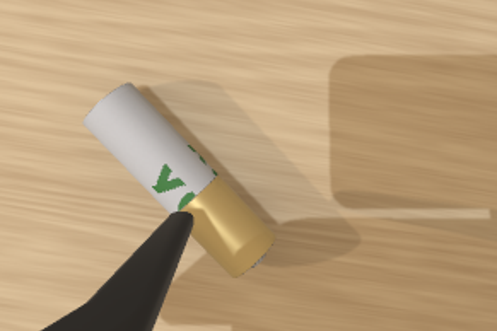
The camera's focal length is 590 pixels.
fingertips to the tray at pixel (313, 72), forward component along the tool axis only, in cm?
3.0 centimeters
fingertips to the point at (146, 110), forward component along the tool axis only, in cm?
1.5 centimeters
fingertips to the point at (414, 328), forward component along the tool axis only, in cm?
1.3 centimeters
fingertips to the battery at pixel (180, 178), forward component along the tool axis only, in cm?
0.8 centimeters
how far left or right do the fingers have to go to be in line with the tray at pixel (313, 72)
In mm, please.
12 millimeters left
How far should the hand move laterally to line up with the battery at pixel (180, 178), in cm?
4.1 centimeters left
